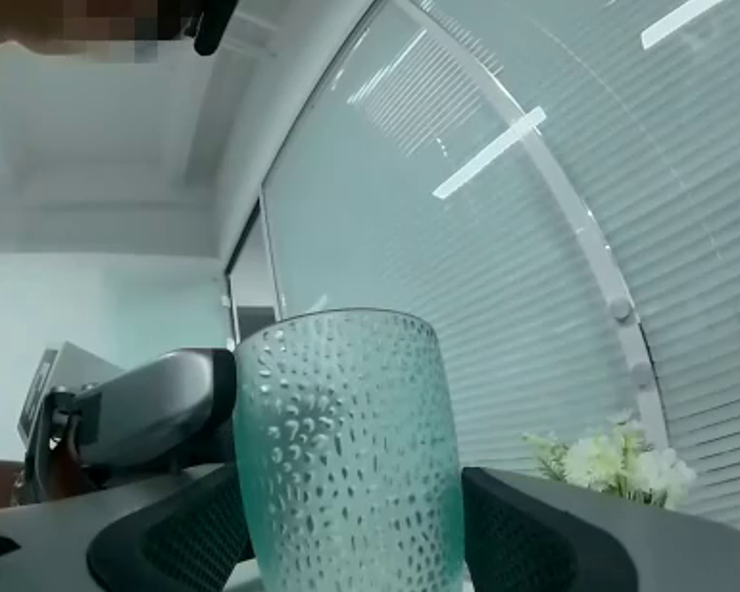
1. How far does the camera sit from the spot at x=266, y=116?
1.51 meters, roughly.
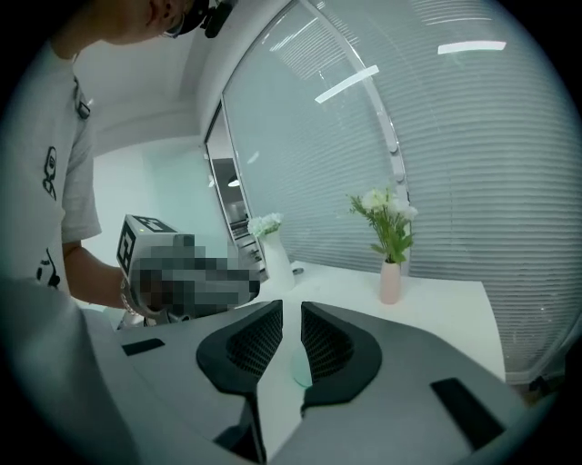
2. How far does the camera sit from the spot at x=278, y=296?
0.50 meters, roughly.
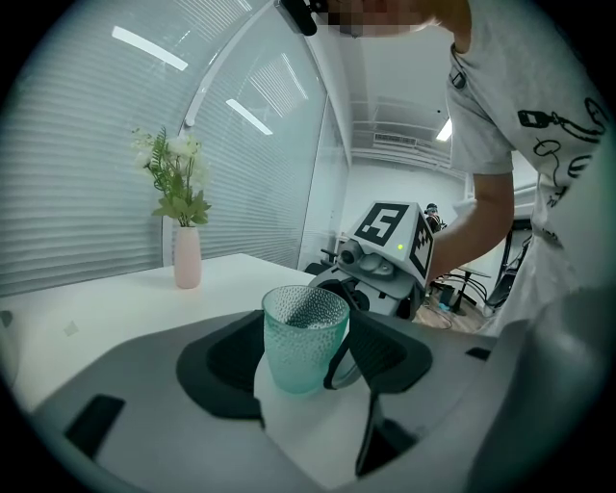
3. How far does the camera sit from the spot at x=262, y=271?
0.45 meters, roughly.
